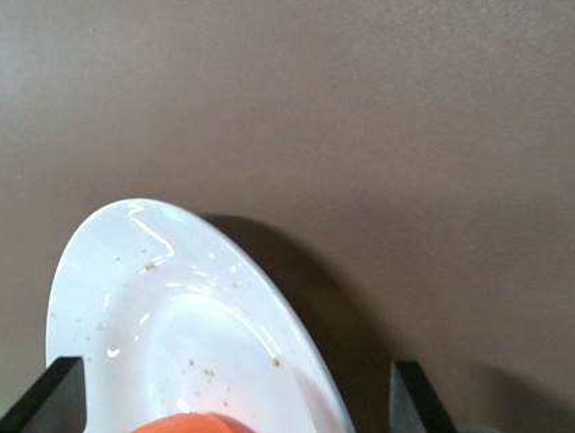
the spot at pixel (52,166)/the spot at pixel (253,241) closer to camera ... the spot at pixel (253,241)
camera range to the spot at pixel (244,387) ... 0.235m
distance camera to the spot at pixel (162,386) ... 0.278m
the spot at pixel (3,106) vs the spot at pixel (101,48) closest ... the spot at pixel (101,48)
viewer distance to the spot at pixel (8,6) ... 0.367m
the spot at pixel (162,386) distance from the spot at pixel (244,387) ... 0.065m
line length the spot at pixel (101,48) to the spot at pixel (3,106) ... 0.153m
